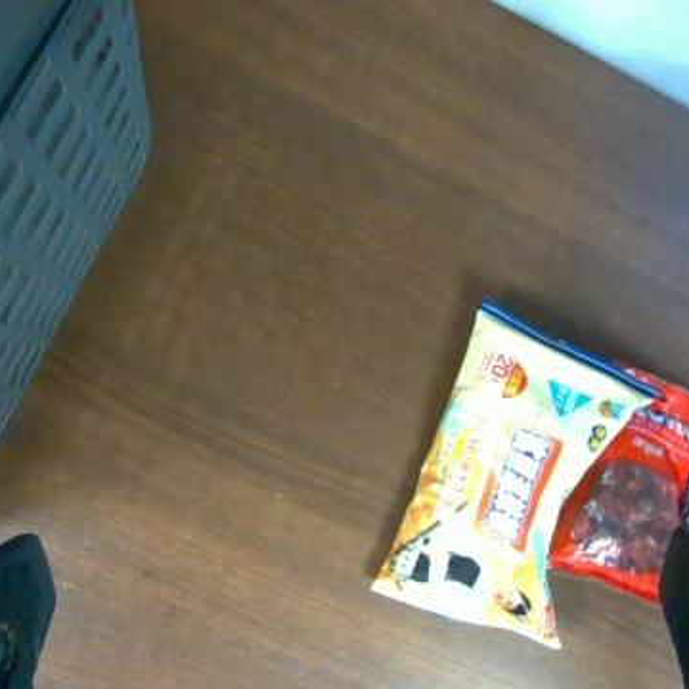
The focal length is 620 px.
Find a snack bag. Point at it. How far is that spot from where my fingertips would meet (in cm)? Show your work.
Where the fingertips would meet: pixel (356, 566), depth ≈ 9.5 cm
Snack bag: pixel (544, 402), depth ≈ 43.3 cm
Ahead = object depth − fingertip depth = 43.3 − 9.5 = 33.8 cm
Right of the fingertips ≈ 12.7 cm
Down from the fingertips ≈ 0.6 cm
Distance = √(ahead² + right² + down²) = √(33.8² + 12.7² + 0.6²) = 36.1 cm
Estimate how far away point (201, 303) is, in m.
0.454
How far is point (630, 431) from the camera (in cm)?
45.4
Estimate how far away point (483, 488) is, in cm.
43.4
